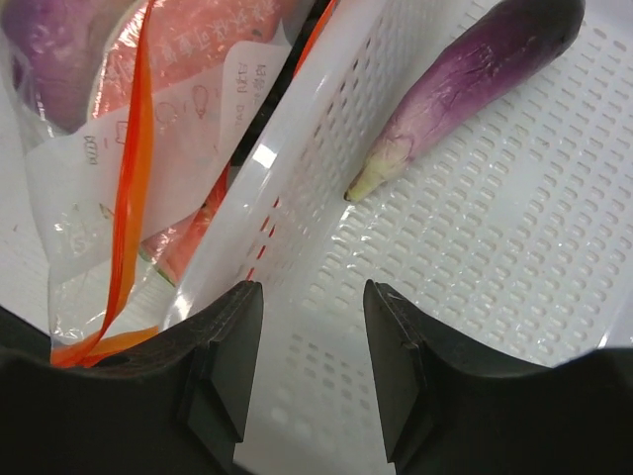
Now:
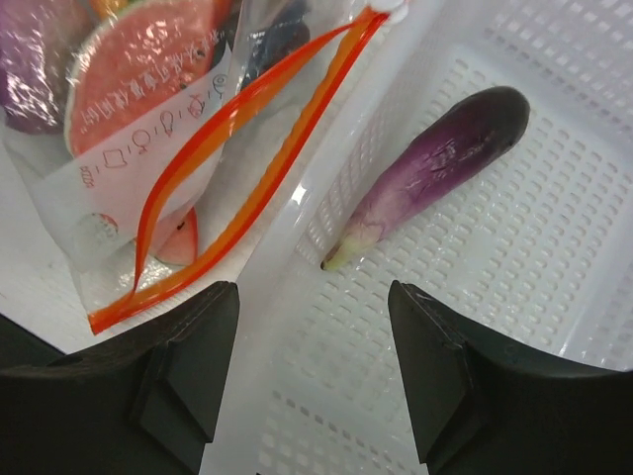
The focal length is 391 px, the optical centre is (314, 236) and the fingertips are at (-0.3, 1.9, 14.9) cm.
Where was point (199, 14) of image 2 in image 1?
out of view
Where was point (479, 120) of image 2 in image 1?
[521, 18]
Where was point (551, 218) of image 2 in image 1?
[607, 142]
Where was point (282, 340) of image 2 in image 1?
[302, 282]
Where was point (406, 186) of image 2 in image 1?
[436, 92]
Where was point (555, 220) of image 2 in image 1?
[612, 144]
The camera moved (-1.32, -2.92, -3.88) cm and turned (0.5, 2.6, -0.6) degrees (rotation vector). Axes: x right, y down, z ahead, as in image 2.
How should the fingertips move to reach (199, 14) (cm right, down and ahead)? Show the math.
In image 1: out of view, so can't triangulate
Depth ≈ 19.8 cm
Right of the camera ≈ -5.9 cm
Down from the camera ≈ -11.4 cm
From the fingertips = (right, down, depth) − fingertips = (-5.9, -11.4, 19.8) − (-0.3, 1.9, 14.9) = (-5.6, -13.3, 4.9) cm
Would closing now pinch that exact spot? no
